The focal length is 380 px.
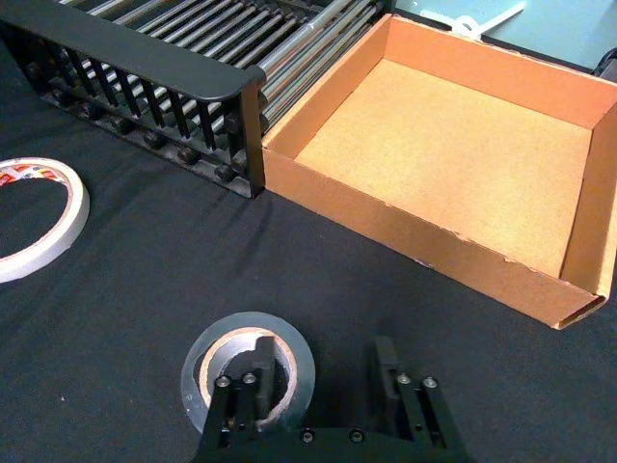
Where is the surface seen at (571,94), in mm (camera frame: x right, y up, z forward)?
(204, 112, 294)

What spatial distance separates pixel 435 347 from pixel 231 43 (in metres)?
0.311

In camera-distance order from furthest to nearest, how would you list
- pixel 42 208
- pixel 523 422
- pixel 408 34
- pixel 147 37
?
pixel 408 34, pixel 42 208, pixel 147 37, pixel 523 422

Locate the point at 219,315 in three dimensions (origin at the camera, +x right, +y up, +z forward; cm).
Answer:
(-5.0, -4.3, 20.6)

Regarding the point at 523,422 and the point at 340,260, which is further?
the point at 340,260

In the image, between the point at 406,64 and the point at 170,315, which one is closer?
the point at 170,315

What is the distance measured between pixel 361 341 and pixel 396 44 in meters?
0.274

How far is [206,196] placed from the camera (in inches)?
10.04

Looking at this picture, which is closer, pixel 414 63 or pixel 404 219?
pixel 404 219

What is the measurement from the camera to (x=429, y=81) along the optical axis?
337mm

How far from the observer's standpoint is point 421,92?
0.328 metres

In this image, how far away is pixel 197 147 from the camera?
0.253 metres

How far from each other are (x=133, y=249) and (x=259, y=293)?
84 millimetres

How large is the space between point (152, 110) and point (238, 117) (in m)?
0.085

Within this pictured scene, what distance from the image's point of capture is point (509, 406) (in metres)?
0.183

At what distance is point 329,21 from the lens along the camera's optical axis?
25.6 centimetres

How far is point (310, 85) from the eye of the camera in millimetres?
276

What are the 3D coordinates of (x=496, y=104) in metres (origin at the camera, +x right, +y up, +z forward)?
(0.158, 0.113, 0.320)

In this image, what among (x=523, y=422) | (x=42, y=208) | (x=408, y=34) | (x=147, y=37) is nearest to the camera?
(x=523, y=422)

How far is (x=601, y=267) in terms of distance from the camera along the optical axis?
0.187 m

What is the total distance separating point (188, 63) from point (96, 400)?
172mm

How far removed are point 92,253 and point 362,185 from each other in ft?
0.583

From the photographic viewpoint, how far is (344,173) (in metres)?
0.270
